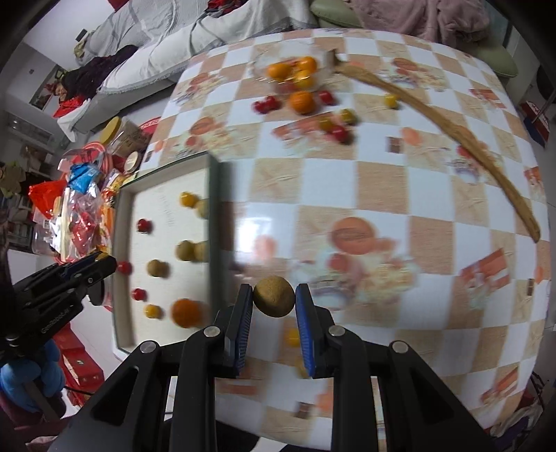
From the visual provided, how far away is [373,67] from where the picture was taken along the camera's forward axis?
25.2 cm

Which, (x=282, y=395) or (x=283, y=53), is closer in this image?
(x=282, y=395)

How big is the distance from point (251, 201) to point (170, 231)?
0.132 metres

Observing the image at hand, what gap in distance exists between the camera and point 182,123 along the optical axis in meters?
0.343

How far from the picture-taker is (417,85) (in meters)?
0.224

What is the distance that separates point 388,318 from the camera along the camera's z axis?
19.7cm

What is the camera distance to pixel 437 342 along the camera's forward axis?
17.0 centimetres

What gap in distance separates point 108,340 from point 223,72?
1680mm

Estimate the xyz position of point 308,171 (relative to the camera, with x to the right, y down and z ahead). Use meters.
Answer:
(0.044, -0.081, 0.253)

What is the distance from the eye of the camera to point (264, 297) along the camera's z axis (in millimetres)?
121

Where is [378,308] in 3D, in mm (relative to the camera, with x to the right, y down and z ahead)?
(114, 77, 202)

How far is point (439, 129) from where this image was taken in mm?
207

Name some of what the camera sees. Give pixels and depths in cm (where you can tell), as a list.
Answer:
- tray [123,222]: 32.2 cm
- clear bowl [278,74]
- checked tablecloth [382,181]: 22.4 cm
- long wooden stick [462,138]
- brown round fruit [273,296]: 12.0 cm

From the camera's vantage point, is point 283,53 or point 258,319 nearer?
point 258,319

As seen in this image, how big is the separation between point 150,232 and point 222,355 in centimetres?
30.5

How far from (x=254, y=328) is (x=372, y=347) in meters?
0.195

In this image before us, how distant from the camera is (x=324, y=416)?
0.611 ft

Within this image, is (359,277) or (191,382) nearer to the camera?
(191,382)
